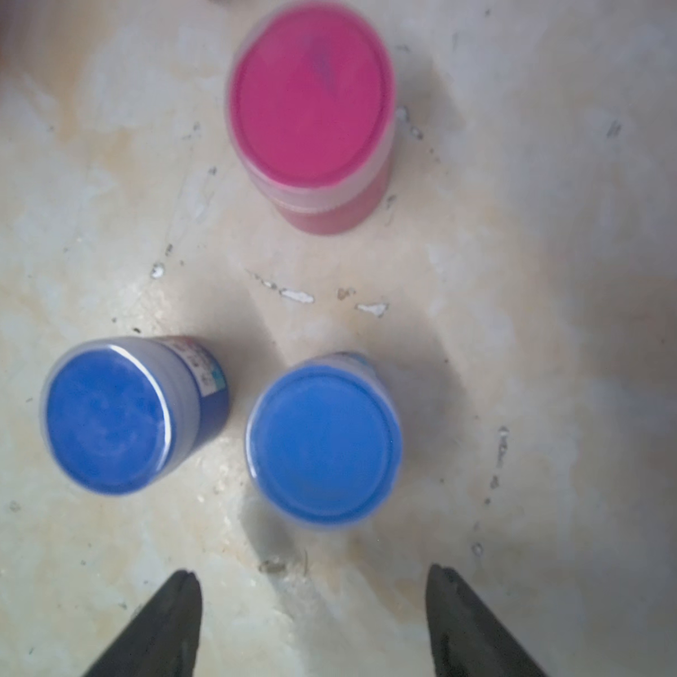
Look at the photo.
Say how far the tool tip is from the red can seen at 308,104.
About 0.098 meters straight-line.
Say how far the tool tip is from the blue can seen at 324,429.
About 0.042 meters straight-line.
